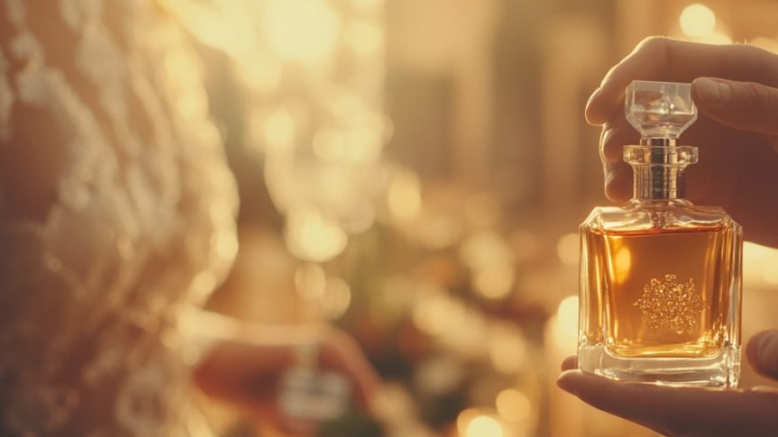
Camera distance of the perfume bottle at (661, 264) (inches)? 20.3 inches.
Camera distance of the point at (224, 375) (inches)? 27.6 inches.
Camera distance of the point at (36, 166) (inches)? 21.7 inches.
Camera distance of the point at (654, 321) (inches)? 20.3 inches.
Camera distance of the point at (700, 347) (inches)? 20.4 inches.
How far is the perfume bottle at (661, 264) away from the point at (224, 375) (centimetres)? 29.6 centimetres.
